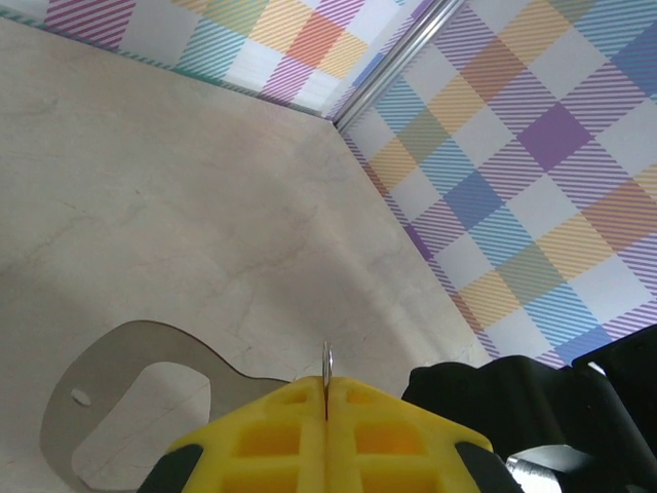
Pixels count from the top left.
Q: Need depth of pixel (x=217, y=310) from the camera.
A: about 0.381 meters
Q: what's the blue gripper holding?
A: the gripper's yellow, and it's holding a thin metal ring
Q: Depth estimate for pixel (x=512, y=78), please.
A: about 0.743 meters
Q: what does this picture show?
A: a yellow gripper pinching a small metal ring over a cream marbled surface, with a flat grey metal piece beside it and multicoloured checked panels behind.
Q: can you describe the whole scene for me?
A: yellow gripper fingers are closed around a thin metal ring above a pale, marble-look surface. a flat grey metal piece with a big cutout lies to the left, and something black and shiny is at the lower right. colourful checked panels meet at a corner with a silvery strip at the top.
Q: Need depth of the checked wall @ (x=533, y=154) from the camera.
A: about 0.731 meters
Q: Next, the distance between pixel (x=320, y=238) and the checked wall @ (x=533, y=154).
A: about 0.445 meters
